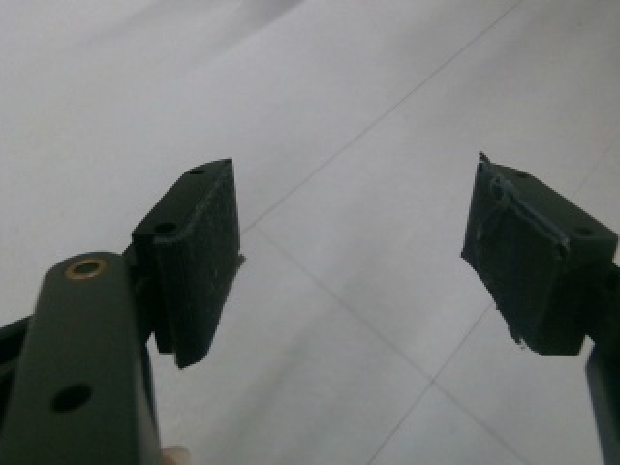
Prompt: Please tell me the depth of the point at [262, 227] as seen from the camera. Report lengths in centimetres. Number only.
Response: 17.7

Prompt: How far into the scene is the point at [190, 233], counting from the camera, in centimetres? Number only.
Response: 8.0

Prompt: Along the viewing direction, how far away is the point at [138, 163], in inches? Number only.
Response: 7.7

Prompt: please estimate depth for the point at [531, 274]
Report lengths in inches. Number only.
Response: 3.2

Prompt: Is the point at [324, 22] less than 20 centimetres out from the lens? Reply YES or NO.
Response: NO.

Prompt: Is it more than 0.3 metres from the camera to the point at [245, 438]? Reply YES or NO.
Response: NO.

